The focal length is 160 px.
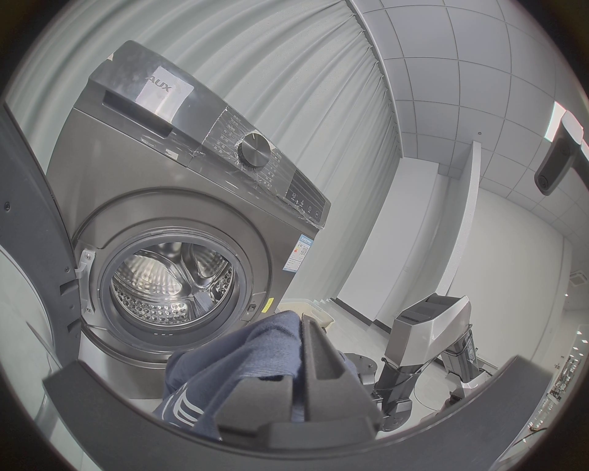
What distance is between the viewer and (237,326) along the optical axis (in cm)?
40.5

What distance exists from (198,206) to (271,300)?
0.33 metres

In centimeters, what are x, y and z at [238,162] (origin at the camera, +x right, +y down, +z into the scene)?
(-9.3, -12.2, 24.4)

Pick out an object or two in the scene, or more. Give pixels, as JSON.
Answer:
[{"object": "blue cloth", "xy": [240, 356]}]

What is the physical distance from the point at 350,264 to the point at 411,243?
1.03 metres

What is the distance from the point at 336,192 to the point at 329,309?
1.59 metres

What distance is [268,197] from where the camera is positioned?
315 mm

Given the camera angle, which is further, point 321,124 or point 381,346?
point 381,346

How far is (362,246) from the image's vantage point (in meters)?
2.43

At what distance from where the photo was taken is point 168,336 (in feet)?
0.98

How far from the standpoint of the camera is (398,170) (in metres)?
2.48

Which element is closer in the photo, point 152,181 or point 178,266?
point 152,181

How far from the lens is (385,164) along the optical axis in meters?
2.03

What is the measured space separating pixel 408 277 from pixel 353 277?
0.89 meters

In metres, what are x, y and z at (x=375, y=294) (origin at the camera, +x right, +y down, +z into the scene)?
(1.259, 0.916, 2.202)

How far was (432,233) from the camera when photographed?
2.04 meters

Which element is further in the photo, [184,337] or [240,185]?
[184,337]

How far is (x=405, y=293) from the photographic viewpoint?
6.811 feet
